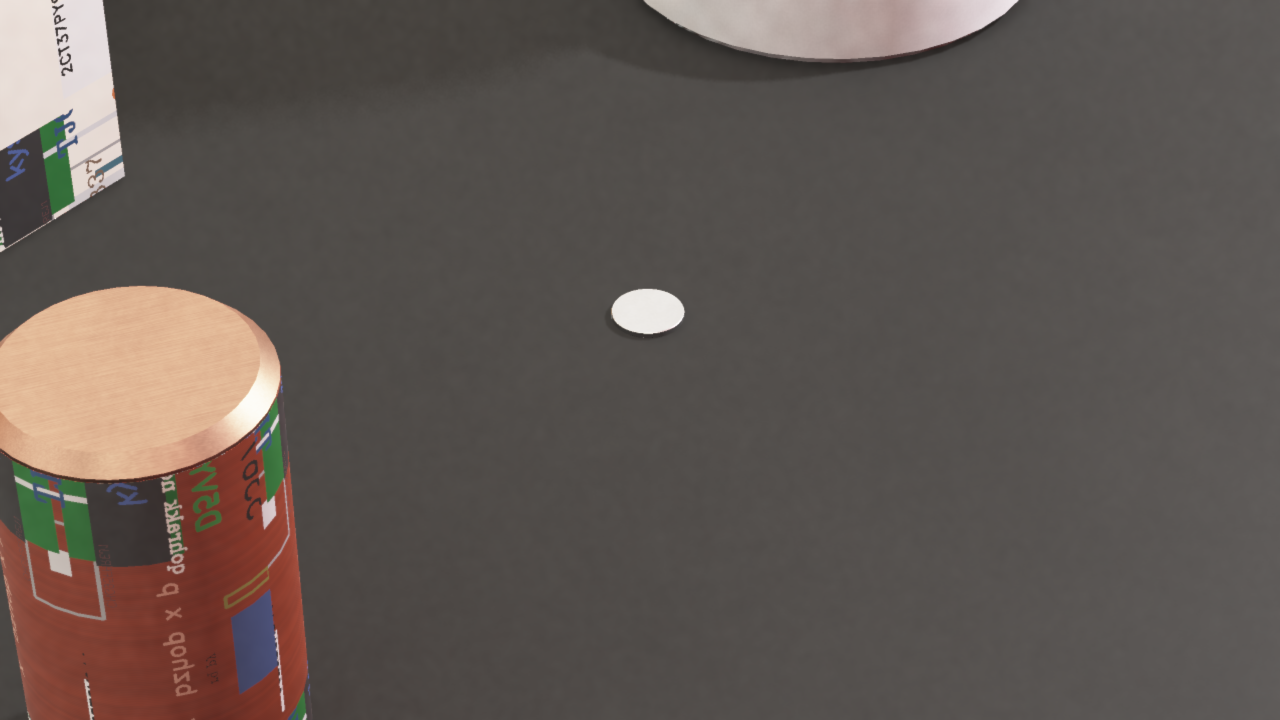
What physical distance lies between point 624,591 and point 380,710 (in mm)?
74

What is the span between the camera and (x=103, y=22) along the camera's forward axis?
0.873 m

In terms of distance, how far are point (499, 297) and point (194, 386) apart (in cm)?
23.5

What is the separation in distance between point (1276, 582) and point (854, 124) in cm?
23.4

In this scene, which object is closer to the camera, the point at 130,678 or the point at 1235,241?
the point at 130,678

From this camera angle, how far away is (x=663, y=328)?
84.6cm

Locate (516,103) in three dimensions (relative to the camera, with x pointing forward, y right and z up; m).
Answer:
(0.941, -0.039, 0.082)

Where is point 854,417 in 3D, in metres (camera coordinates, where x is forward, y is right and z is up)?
(0.818, 0.059, -0.016)

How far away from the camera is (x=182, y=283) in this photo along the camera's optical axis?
86.6 cm

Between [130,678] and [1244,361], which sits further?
[1244,361]

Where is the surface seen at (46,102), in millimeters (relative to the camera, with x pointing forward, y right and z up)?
(867, -174, 76)

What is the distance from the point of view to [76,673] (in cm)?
65.4

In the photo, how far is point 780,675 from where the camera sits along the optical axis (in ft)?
2.422

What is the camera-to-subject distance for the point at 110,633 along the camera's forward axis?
643 millimetres

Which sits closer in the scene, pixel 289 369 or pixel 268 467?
pixel 268 467

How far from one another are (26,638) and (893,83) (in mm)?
394

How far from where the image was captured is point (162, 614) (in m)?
0.640

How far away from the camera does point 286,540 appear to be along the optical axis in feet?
2.167

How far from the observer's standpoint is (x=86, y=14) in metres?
0.865

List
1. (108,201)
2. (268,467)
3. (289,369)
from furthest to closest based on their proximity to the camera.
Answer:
(108,201) > (289,369) > (268,467)

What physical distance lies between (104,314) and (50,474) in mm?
50

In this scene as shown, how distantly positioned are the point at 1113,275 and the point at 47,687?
14.02 inches

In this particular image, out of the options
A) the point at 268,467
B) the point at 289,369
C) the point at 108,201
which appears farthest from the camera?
the point at 108,201
